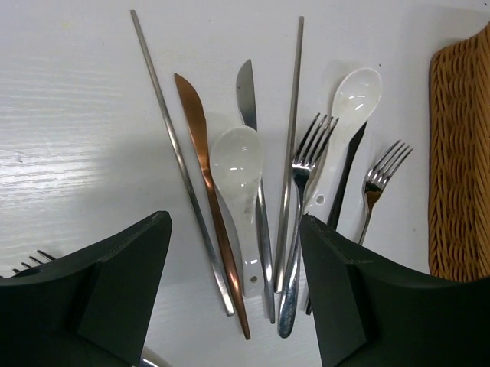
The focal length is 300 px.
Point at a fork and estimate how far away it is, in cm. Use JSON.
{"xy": [310, 151], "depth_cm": 26.0}
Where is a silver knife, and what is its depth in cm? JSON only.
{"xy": [246, 91], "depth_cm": 23.6}
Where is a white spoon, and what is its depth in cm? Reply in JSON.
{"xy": [237, 154], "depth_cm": 22.0}
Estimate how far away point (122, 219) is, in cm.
20.6
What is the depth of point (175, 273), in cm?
22.1
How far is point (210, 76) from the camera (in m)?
0.23
